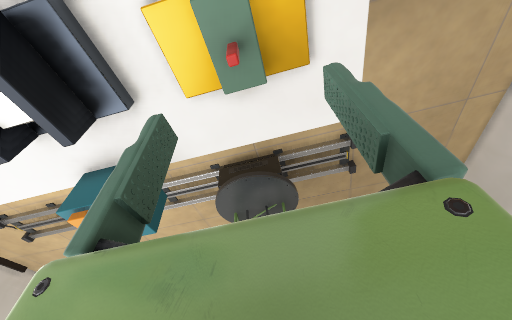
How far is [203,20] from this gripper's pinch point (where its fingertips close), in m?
0.111

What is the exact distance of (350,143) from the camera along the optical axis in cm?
128.6

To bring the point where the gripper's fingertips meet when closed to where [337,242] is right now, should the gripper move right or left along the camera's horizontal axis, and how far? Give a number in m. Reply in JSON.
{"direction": "right", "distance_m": 0.024}

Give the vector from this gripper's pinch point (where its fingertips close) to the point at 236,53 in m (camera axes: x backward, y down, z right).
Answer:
(-0.038, -0.053, -0.008)

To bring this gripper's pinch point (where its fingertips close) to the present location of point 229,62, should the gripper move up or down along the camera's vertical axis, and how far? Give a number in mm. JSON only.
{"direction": "up", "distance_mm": 47}

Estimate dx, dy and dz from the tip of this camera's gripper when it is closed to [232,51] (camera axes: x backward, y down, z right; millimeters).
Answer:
(-42, -57, -12)

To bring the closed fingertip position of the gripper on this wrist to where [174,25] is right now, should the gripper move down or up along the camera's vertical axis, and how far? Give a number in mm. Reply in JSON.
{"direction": "up", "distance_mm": 102}

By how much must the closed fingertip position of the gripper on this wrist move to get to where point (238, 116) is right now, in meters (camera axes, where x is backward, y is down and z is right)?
(-0.170, -0.027, -0.017)

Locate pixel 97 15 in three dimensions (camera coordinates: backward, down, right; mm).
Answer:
(-220, -148, -163)

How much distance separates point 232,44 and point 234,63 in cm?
3.0

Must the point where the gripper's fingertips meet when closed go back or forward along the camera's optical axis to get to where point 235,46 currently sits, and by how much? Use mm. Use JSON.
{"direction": "forward", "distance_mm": 51}

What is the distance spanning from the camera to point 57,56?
0.224 metres

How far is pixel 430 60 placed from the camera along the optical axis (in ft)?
3.350

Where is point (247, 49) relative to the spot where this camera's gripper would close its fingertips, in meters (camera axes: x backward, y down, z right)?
(-0.071, -0.073, 0.000)

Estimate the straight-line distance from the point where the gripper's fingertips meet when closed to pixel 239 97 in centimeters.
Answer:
15.9

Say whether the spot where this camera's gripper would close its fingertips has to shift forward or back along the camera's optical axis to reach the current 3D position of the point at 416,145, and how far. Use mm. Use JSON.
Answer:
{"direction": "back", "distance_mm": 74}

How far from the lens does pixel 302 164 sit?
1.396 metres

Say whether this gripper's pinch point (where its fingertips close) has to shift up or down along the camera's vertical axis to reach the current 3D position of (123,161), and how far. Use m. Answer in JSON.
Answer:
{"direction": "down", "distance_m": 0.037}
